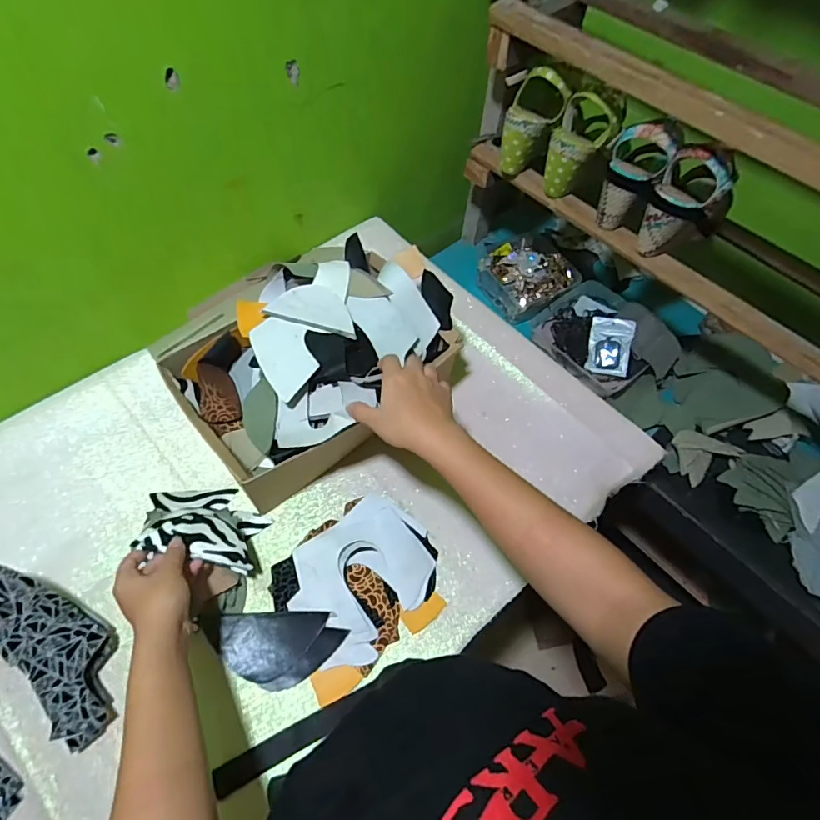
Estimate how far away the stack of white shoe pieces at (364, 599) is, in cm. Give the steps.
Opposite edges: (311, 676), (436, 567)
True size parallel to the image plane ≈ 19.2 cm
Size in pixels = √((436 - 311)² + (676 - 567)²) = 166 px
Focal length ≈ 480 px
Depth = focal length × true size / size in pixels = 480 × 19.2 / 166 = 55.5 cm
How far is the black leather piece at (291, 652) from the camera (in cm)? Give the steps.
Opposite edges: (218, 632), (349, 632)
True size parallel to the image plane ≈ 14.2 cm
Size in pixels = 349 - 218 = 131 px
Depth = focal length × true size / size in pixels = 480 × 14.2 / 131 = 52.0 cm
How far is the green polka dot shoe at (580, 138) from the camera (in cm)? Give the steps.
Opposite edges: (609, 104), (543, 190)
True size parallel to the image plane ≈ 16.0 cm
Size in pixels = √((609 - 543)² + (190 - 104)²) = 108 px
Depth = focal length × true size / size in pixels = 480 × 16.0 / 108 = 71.1 cm
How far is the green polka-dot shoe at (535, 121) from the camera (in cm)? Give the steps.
Opposite edges: (556, 70), (501, 174)
True size parallel to the image plane ≈ 17.8 cm
Size in pixels = √((556 - 501)² + (174 - 70)²) = 118 px
Depth = focal length × true size / size in pixels = 480 × 17.8 / 118 = 72.4 cm
